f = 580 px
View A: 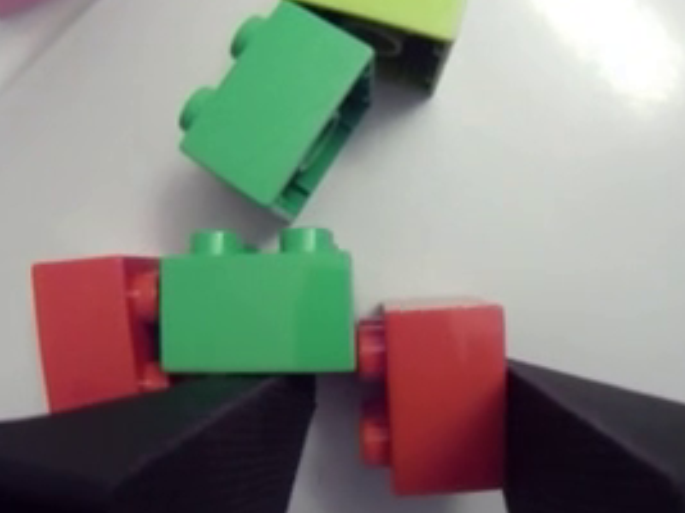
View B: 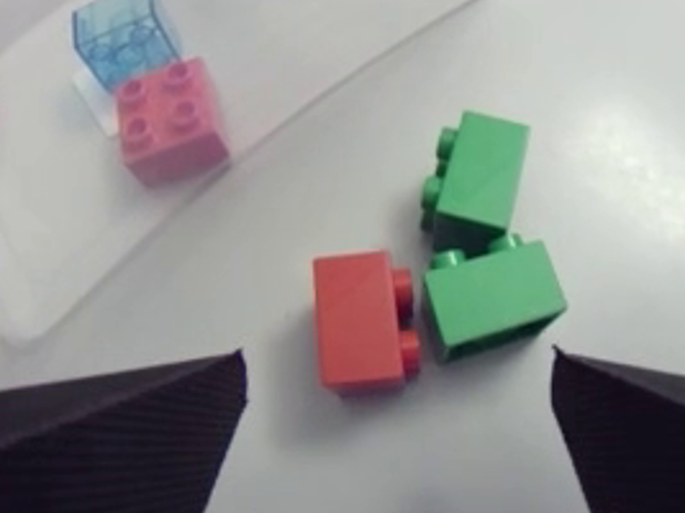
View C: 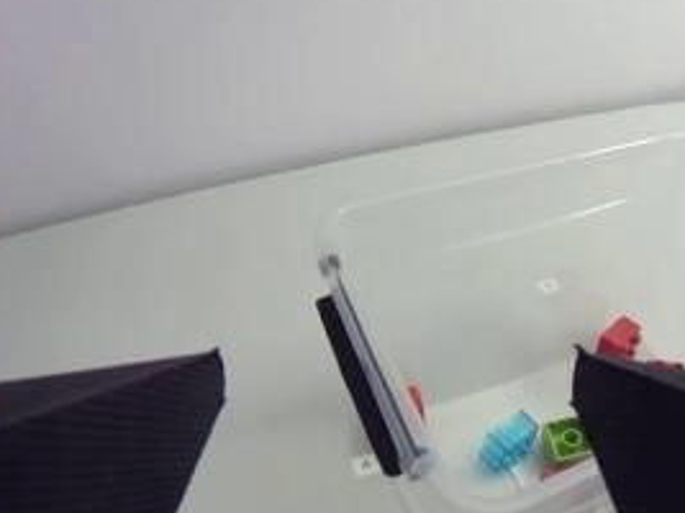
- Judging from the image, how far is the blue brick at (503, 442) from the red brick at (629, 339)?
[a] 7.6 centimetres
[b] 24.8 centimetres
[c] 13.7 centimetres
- c
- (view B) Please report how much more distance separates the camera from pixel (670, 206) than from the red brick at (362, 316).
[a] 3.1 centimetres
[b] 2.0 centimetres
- a
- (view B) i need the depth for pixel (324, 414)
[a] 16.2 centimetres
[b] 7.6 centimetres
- a
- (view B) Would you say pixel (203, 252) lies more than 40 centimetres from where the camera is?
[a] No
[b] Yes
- a
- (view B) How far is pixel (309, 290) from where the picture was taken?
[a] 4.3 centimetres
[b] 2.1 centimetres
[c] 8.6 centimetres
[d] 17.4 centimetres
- d
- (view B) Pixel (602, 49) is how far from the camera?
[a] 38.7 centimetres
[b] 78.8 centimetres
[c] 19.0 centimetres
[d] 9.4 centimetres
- c
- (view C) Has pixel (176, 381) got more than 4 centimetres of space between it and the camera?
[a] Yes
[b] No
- a
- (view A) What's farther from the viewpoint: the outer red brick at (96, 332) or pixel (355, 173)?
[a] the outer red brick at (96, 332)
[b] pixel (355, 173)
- b
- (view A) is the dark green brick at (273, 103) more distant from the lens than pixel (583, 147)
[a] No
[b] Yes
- a
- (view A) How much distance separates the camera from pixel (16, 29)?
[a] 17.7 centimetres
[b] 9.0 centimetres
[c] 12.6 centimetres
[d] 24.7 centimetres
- c
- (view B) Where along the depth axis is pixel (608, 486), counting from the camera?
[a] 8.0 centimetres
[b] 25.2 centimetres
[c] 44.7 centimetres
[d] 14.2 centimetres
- a
